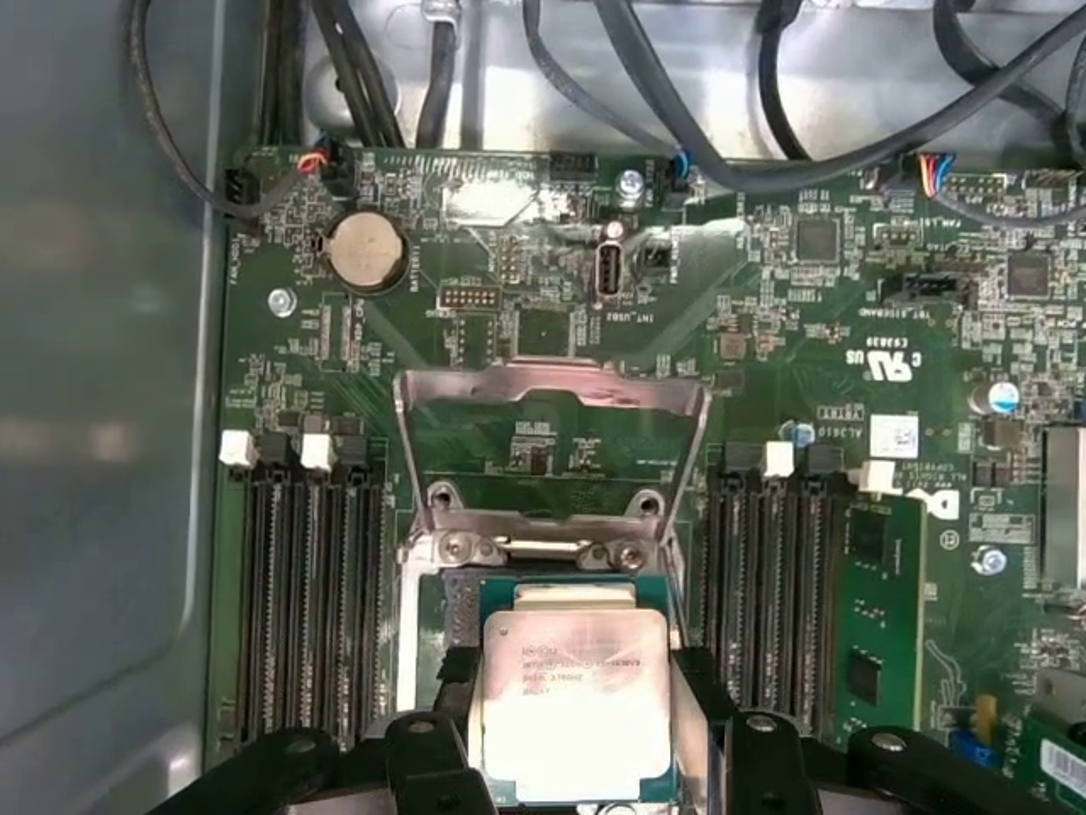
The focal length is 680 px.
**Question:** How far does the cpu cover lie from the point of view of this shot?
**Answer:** 18.4cm

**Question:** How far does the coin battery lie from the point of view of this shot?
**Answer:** 17.9cm

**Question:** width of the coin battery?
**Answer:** 2.3cm

